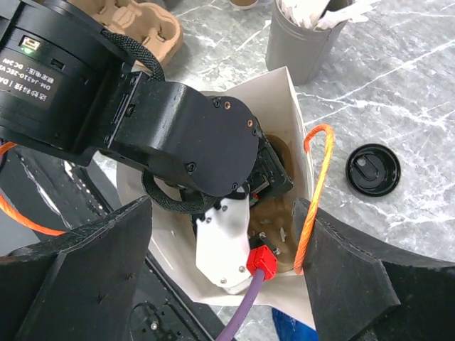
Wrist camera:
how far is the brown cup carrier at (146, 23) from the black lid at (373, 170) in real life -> Around 18.9 inches.
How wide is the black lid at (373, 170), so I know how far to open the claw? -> Probably around 3.5 inches.
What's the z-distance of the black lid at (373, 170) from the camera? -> Roughly 18.8 inches.
